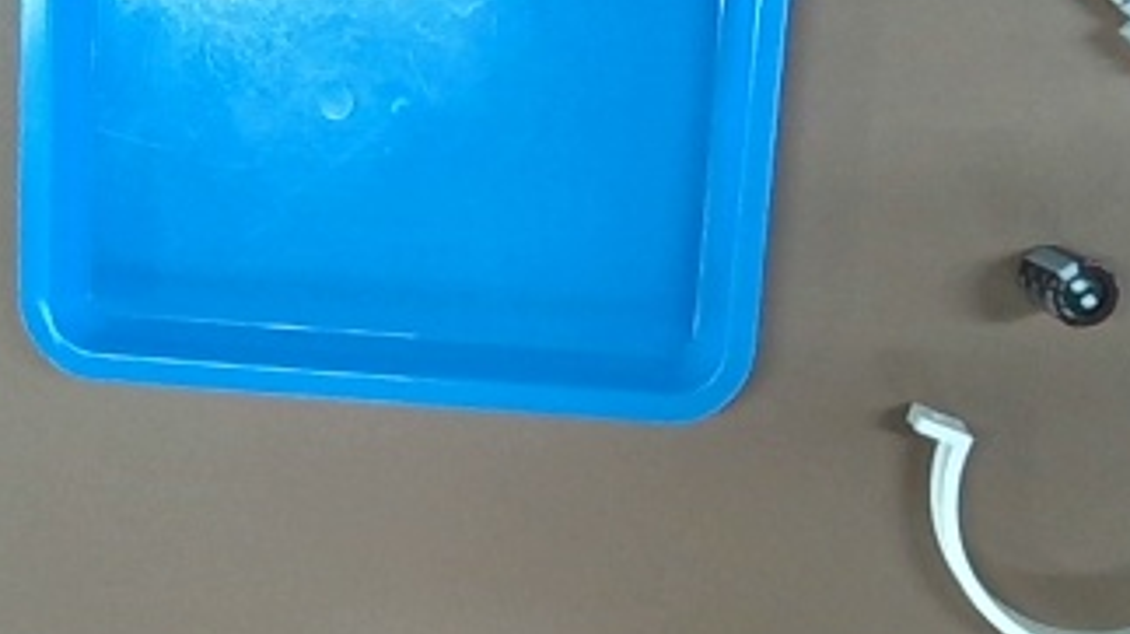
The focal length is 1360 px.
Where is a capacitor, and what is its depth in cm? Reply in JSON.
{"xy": [1068, 285], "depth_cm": 57.6}
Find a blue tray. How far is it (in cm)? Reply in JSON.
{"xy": [400, 82], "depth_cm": 61.5}
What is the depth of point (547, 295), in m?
0.63
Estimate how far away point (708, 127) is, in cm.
61.1
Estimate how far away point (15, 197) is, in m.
0.63
